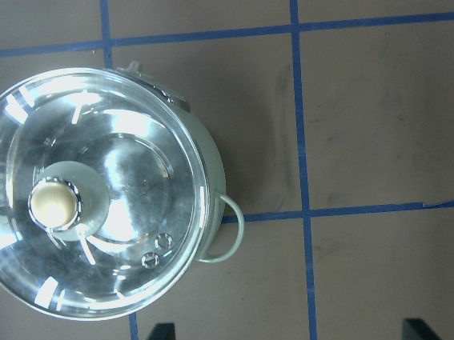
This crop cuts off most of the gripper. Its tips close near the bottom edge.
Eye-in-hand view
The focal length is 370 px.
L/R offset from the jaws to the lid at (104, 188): 14.9 centimetres to the left
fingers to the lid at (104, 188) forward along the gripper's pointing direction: 17.4 centimetres
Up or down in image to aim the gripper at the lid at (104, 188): up
